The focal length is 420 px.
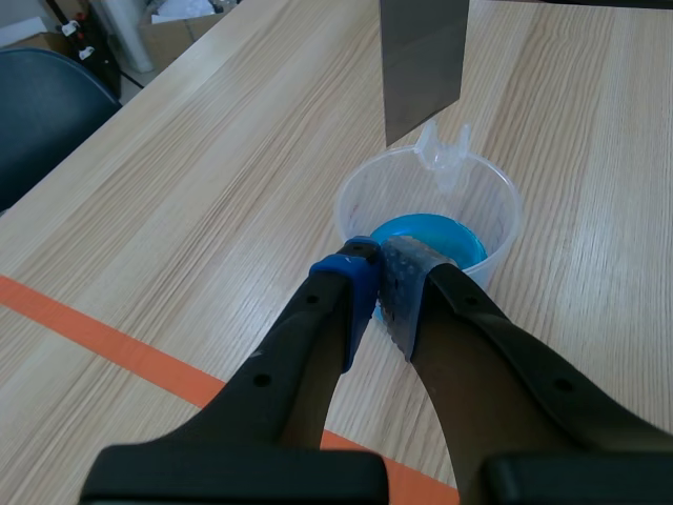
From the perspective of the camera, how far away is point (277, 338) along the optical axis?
80mm

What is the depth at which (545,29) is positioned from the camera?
44.8cm

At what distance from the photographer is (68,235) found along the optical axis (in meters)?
0.36

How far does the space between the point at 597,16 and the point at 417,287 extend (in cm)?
51.3

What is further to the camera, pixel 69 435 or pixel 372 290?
pixel 69 435

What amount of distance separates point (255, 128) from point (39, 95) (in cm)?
26.5

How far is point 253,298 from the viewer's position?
29.6 centimetres

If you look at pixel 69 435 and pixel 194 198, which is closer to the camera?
pixel 69 435

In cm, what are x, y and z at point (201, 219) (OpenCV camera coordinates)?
(-11.8, -3.4, 35.0)

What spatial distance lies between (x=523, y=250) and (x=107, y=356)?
0.30m

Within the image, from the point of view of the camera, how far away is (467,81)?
0.41 m

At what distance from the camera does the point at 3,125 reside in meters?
0.45

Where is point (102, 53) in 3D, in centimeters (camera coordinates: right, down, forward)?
(-111.1, -96.8, 191.3)

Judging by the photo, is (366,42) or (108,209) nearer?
(108,209)

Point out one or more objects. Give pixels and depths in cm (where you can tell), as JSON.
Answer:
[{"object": "plate", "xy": [421, 63], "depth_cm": 15.2}, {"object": "beaker", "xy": [430, 216]}]

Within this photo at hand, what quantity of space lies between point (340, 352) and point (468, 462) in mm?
37

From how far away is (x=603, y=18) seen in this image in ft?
1.47

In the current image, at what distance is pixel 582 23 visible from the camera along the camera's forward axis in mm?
445
